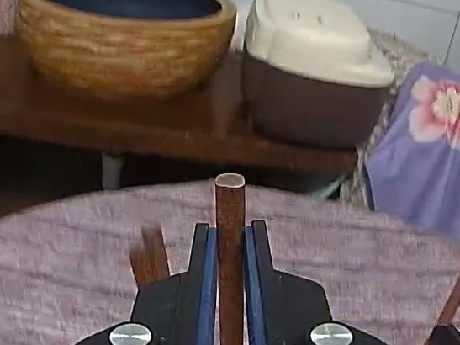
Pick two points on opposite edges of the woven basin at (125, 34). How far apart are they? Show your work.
Real size: about 34.8 cm
Edge pixels: (16, 29), (228, 48)
Size in pixels = sqrt((228 - 16)^2 + (48 - 29)^2) = 213 px
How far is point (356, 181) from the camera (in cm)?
80.8
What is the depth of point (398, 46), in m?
1.086
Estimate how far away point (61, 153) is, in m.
1.108
